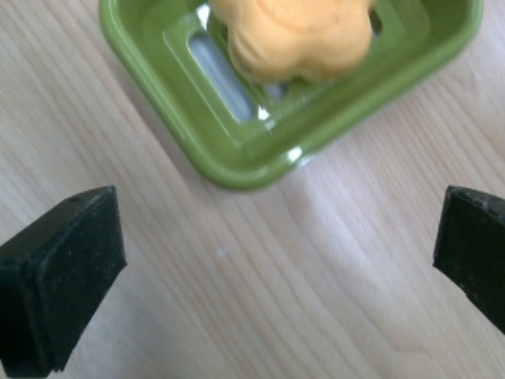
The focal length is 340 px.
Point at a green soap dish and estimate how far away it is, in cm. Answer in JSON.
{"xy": [246, 128], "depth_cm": 14.8}
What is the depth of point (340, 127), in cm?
11.9
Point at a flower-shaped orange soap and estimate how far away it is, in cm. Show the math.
Pixel: (303, 38)
Edges: (229, 41), (370, 41)
Size in pixels = 370 - 229 = 141 px
Physical size ≈ 4.9 cm
Distance from the camera = focal length × physical size / size in pixels = 340 × 4.9 / 141 = 11.8 cm
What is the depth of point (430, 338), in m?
0.164
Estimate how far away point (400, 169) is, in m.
0.164
